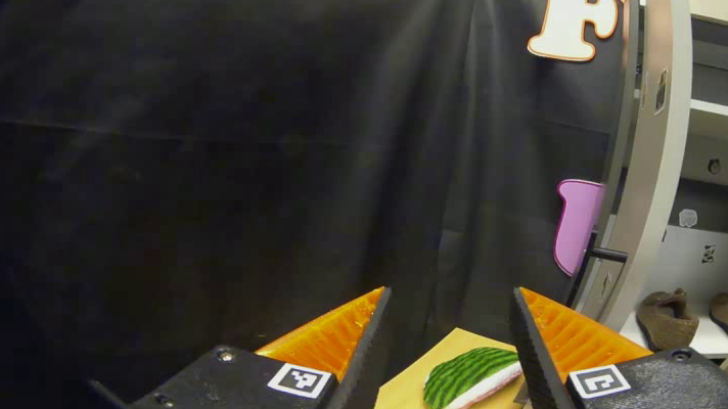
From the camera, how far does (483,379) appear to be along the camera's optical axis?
611mm

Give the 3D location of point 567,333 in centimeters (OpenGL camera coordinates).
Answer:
(6.7, -5.7, -9.3)

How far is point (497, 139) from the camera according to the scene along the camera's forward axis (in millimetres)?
785

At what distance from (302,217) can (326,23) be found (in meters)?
0.331

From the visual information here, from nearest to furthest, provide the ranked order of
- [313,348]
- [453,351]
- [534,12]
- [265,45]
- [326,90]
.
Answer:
[313,348]
[265,45]
[326,90]
[534,12]
[453,351]

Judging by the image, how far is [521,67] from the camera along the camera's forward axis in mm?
695

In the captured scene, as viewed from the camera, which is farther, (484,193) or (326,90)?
(484,193)

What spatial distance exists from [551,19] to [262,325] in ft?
3.256

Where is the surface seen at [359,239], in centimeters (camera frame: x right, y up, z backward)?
(-1.1, -7.6, -62.0)

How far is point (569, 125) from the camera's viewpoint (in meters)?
0.657

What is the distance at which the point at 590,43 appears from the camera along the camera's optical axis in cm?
55.7

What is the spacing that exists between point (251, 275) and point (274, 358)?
1.290 ft

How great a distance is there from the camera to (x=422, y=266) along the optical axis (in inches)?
32.95

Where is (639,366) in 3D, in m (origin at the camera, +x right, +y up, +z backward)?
(0.067, -0.057, -0.055)

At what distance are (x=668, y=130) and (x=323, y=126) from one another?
1.442ft

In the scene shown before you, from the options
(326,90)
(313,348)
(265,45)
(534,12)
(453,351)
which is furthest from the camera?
(453,351)

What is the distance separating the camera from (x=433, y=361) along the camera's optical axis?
83.6 centimetres

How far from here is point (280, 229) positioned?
0.481m

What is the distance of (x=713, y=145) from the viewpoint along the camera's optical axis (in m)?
0.378

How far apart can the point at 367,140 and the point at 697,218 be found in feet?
2.390

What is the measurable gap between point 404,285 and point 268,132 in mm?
546

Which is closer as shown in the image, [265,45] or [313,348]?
[313,348]

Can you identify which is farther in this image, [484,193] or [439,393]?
[484,193]
